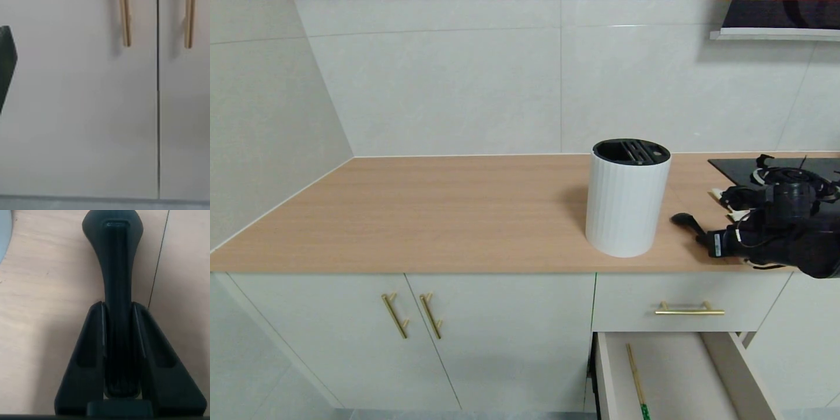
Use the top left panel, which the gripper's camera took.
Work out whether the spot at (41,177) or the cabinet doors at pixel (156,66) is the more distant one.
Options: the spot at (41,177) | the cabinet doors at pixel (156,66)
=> the spot at (41,177)
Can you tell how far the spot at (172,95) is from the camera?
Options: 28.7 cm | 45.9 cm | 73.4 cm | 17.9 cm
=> 73.4 cm
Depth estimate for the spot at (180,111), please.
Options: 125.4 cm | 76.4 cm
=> 76.4 cm
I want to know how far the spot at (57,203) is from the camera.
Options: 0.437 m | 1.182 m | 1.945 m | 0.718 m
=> 1.182 m
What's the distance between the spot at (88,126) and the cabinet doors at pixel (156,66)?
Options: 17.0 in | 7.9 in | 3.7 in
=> 7.9 in
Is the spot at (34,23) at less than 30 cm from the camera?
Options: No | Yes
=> No
